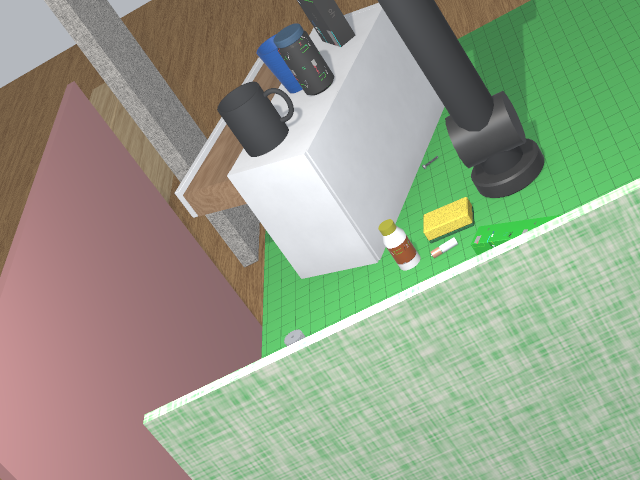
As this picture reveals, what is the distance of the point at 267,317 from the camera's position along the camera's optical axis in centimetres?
233.1

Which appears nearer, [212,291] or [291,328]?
[291,328]

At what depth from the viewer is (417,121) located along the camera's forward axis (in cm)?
248.9

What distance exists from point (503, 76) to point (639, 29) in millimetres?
296

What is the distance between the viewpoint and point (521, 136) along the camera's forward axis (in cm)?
217.5

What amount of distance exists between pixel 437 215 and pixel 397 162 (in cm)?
20.5

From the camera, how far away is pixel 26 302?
86.79 inches

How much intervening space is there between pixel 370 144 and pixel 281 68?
0.223 meters

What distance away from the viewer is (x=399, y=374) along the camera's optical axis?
168.9 cm

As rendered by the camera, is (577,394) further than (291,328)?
No

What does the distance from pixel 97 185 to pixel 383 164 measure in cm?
71.5

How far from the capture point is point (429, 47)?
204.3cm

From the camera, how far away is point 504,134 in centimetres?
215.2

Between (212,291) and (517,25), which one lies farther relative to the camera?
(212,291)

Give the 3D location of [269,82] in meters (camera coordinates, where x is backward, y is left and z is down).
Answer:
(-2.646, 0.109, -0.340)

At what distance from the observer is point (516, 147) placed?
2206 mm

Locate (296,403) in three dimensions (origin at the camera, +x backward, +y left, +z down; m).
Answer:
(-1.714, 0.033, 0.229)
